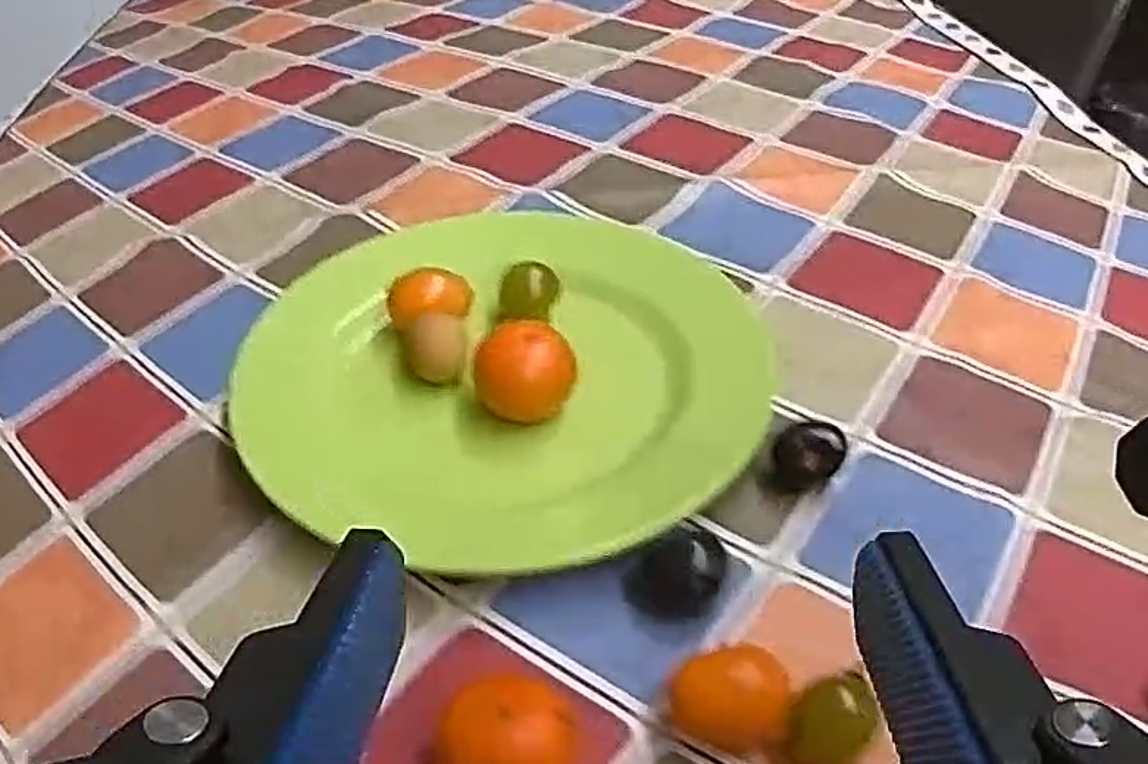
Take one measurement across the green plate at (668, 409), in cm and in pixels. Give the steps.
Real size ≈ 21.0 cm
Edge pixels: (230, 395), (770, 395)
Apparent size = 770 - 230 = 540 px
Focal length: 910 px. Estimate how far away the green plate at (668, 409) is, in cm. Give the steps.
Depth = focal length · real size / apparent size = 910 · 21.0 / 540 = 35.4 cm
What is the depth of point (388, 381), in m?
0.36
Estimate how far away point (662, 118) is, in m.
0.59
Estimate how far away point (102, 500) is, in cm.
30.4
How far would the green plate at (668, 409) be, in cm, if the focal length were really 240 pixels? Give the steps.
Depth = focal length · real size / apparent size = 240 · 21.0 / 540 = 9.3 cm
